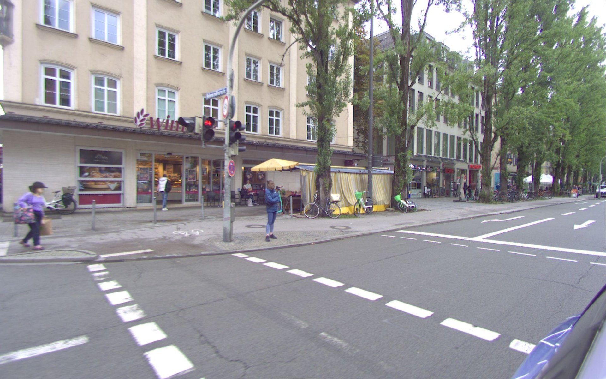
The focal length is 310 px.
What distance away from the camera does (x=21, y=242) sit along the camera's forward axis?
7.35 m

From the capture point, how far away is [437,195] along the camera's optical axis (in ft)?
115

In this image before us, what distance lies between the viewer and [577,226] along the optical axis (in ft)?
38.6

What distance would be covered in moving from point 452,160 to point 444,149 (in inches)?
97.0

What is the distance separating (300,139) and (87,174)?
1273 cm

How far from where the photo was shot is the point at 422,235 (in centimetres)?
967

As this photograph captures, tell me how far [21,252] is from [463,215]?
16.8 meters

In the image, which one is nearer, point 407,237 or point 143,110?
point 407,237

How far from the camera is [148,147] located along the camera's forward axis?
15.6m

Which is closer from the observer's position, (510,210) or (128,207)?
(128,207)

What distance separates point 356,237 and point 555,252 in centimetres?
467

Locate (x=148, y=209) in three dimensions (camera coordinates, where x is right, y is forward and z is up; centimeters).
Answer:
(-733, 1524, -112)

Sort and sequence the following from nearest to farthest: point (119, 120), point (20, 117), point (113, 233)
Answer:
point (113, 233)
point (20, 117)
point (119, 120)

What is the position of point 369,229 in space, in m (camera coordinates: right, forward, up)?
(2.42, 10.75, -1.44)

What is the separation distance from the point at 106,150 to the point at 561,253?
1670 centimetres

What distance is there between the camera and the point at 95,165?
1414 cm

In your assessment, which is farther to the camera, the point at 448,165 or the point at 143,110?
the point at 448,165

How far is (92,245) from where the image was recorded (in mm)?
7651

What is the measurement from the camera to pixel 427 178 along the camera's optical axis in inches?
1612

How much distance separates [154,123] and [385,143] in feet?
79.1

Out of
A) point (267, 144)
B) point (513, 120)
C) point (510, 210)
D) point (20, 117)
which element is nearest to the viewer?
point (20, 117)

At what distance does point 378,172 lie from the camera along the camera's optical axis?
1759 centimetres

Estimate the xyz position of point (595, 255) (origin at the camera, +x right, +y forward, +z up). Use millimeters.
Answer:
(6386, 6758, -1436)
